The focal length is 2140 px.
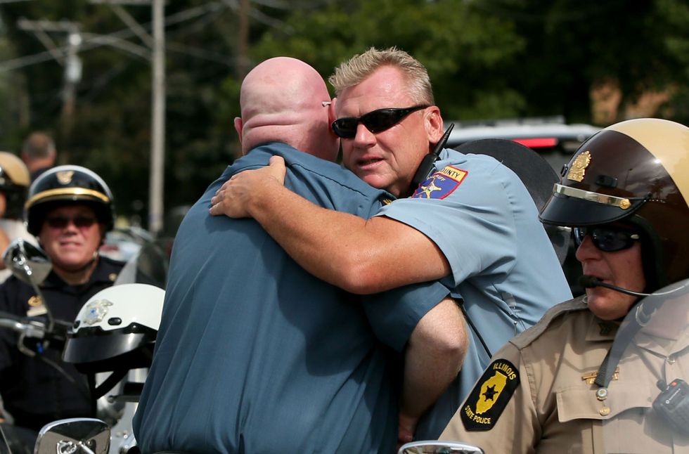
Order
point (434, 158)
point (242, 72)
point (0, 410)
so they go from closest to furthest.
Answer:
point (434, 158) → point (0, 410) → point (242, 72)

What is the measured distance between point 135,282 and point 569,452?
13.9 ft

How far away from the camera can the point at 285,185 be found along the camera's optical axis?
20.3ft

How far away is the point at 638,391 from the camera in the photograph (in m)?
4.71

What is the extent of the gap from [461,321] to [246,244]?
64 cm

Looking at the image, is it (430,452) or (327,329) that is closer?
(430,452)

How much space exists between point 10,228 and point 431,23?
38807 mm

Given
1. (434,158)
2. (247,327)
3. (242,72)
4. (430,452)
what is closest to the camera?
(430,452)

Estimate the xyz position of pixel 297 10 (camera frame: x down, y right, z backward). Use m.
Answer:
(-6.62, -1.43, -65.62)

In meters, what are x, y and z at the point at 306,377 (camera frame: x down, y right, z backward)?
(0.40, -0.10, -5.71)

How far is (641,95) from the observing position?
53.5 m

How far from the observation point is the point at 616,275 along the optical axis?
5168 millimetres

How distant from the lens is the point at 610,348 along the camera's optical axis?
5129 millimetres

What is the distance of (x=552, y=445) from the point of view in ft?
16.9

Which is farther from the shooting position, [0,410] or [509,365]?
[0,410]

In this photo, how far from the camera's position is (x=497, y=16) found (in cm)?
5837

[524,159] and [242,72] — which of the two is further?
[242,72]

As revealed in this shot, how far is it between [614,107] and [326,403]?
59.6 m

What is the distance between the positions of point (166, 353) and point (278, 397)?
57 cm

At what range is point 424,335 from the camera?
570cm

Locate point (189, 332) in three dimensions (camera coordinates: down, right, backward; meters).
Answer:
(0.29, -0.43, -5.88)

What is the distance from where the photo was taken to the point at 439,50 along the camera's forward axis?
180 feet

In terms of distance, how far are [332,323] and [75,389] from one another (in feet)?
16.4
